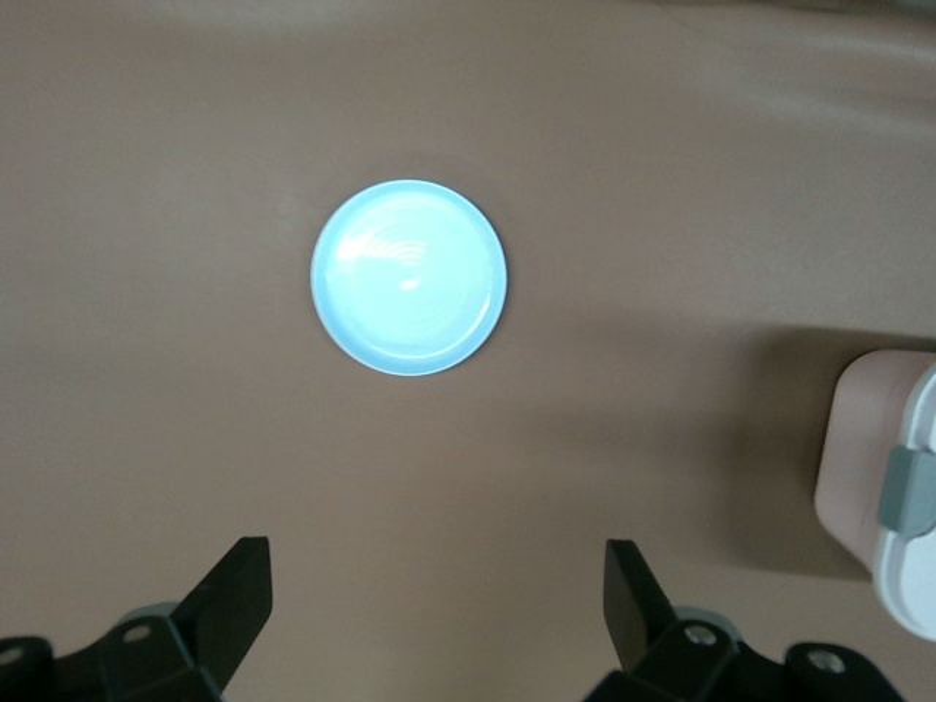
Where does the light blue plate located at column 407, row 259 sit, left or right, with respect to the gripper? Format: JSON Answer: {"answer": "left"}
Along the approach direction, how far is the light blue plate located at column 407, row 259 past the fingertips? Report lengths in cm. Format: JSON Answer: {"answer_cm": 39.5}
